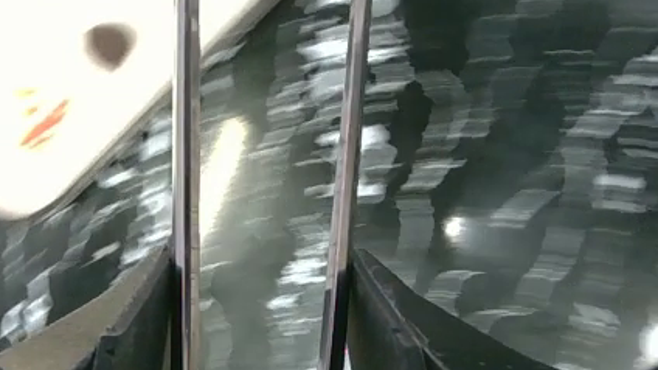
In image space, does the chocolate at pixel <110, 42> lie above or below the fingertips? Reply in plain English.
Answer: In the picture, the chocolate at pixel <110, 42> is above the fingertips.
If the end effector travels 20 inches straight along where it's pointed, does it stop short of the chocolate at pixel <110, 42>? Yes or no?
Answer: No.
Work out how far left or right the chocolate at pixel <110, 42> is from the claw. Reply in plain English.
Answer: Estimate: 3.6 inches to the left.
